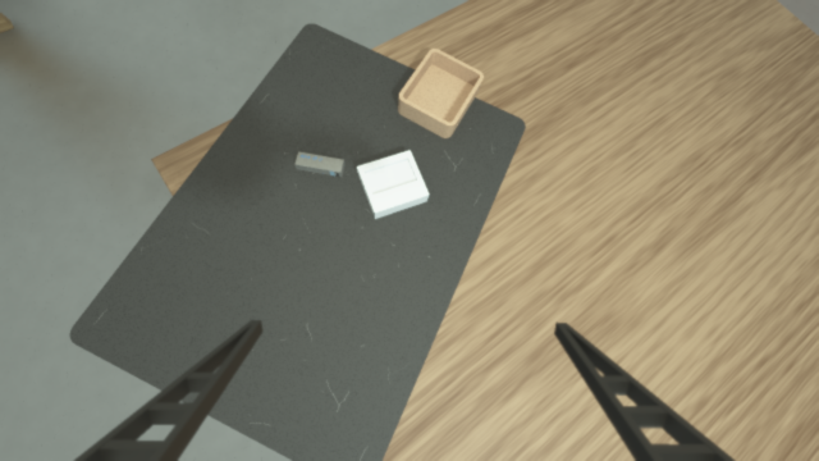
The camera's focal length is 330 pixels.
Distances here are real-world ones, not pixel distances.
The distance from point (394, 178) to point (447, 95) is 5.4in.
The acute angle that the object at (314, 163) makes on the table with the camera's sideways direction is 9 deg.
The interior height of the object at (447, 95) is 0.8in.
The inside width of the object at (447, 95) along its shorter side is 2.5in.
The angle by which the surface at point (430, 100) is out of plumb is 90 deg.
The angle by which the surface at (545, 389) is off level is 0 deg.
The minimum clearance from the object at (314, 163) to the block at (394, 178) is 0.7in.
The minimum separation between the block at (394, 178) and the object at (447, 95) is 1.8in.
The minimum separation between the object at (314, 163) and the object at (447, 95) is 3.7in.
